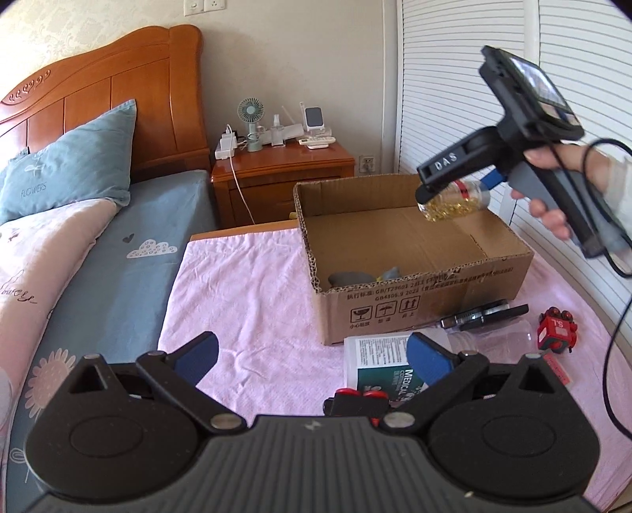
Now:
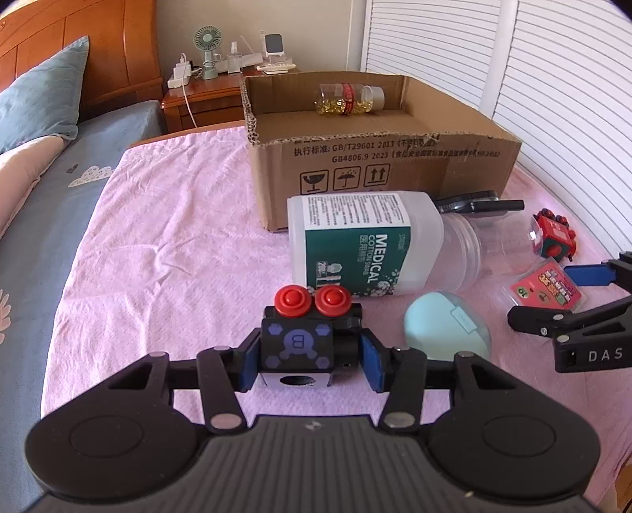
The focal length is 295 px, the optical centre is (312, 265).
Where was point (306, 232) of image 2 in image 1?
[358, 370]
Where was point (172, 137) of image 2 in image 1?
[231, 234]
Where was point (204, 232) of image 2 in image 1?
[273, 342]
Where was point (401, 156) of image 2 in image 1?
[428, 289]
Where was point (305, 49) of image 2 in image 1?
[342, 118]
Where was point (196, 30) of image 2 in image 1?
[239, 101]
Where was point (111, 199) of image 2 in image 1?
[184, 297]
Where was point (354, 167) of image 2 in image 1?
[392, 301]
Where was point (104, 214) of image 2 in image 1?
[181, 313]
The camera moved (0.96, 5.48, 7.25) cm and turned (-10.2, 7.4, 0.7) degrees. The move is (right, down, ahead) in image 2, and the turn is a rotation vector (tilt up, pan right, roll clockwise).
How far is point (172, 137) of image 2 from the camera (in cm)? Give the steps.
Match in image 1: (231, 234)
Lens distortion: too large to triangulate
Estimated depth ≈ 36.8 cm
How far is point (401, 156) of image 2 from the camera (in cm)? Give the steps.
Match in image 1: (428, 289)
Lens distortion: too large to triangulate
Estimated depth ≈ 20.2 cm
